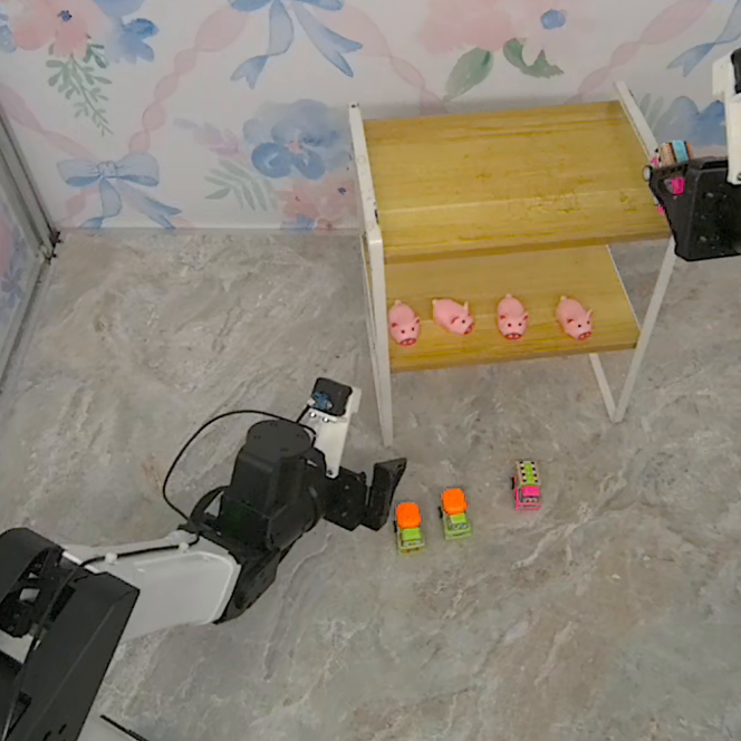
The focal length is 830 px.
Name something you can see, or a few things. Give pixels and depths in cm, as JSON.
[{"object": "pink toy pig", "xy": [574, 318], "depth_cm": 89.7}, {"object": "pink green toy truck", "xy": [529, 497], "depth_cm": 94.4}]
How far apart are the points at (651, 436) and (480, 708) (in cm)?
38.5
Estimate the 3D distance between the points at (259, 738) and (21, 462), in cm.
43.4
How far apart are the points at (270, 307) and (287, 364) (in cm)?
10.2
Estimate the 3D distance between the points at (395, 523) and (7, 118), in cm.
72.8
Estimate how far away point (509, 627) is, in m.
0.874
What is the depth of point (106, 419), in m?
1.034
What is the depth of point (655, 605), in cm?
88.8
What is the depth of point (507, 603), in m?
0.890
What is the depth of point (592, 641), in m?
0.863
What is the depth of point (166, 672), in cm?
84.7
